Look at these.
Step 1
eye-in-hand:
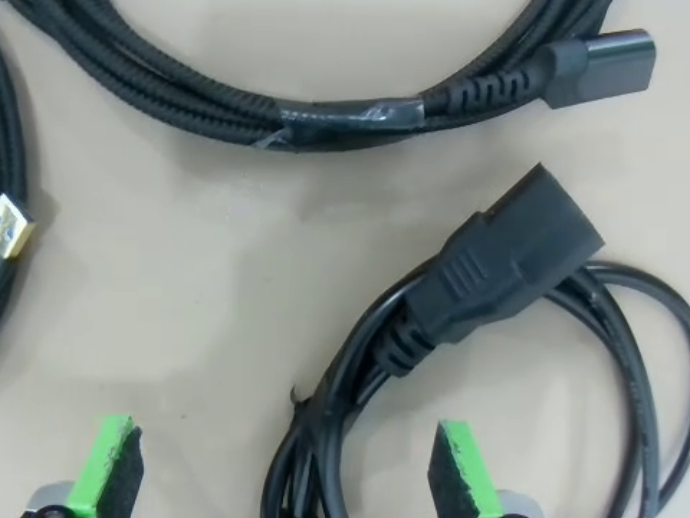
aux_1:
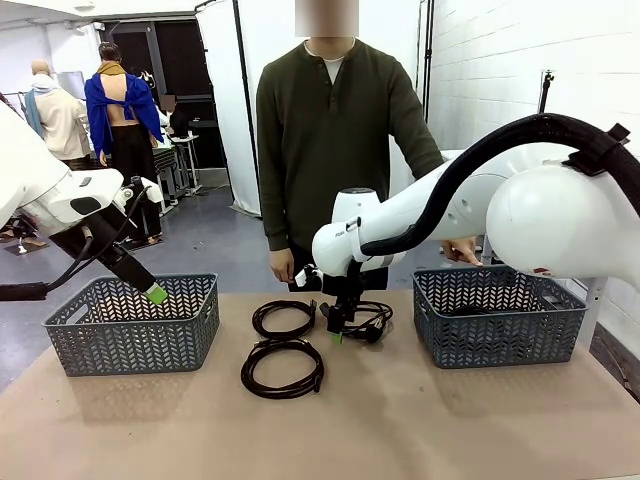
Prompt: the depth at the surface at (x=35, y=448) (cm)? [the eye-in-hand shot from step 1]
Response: 14.3

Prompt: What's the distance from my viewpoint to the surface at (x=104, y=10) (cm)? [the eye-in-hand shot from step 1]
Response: 10.5

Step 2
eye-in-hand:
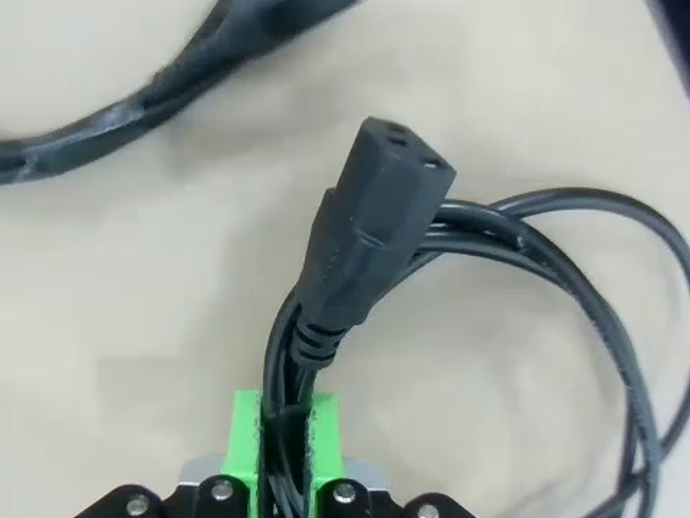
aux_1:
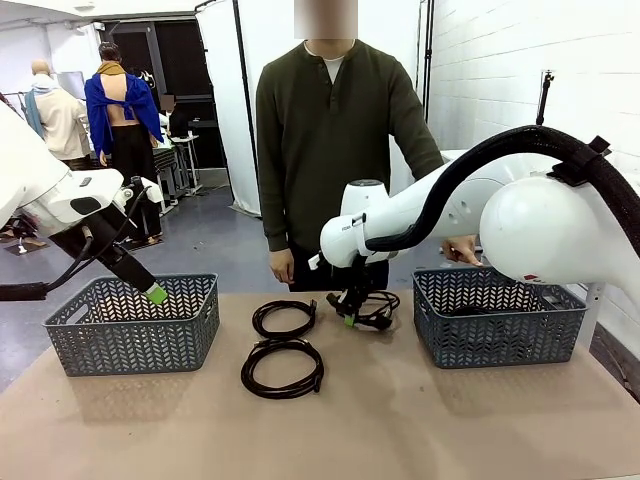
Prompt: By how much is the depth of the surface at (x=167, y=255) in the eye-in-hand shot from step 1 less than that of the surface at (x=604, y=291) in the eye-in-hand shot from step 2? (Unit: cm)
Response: 3.7

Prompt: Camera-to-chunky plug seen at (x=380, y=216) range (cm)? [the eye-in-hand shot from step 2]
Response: 9.8

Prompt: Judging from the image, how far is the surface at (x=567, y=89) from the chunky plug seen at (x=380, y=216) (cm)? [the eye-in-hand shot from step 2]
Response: 9.7

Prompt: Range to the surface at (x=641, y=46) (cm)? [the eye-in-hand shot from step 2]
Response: 15.2

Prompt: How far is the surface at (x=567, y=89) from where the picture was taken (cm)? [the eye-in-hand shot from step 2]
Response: 15.2

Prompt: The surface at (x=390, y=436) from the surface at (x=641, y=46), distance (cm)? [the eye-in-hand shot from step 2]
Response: 16.3

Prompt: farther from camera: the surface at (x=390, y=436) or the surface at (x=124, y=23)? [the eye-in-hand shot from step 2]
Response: surface at (x=390, y=436)

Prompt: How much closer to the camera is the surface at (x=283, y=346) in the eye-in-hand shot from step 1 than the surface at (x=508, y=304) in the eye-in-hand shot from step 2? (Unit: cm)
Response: 2.3

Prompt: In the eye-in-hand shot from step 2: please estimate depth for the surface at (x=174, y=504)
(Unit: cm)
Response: 9.2

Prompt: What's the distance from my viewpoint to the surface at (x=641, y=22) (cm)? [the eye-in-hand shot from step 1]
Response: 13.2

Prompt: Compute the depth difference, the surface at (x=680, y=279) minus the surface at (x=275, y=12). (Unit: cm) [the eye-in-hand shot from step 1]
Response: 3.1

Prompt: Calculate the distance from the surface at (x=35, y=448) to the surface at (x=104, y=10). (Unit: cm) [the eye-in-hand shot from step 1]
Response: 13.6

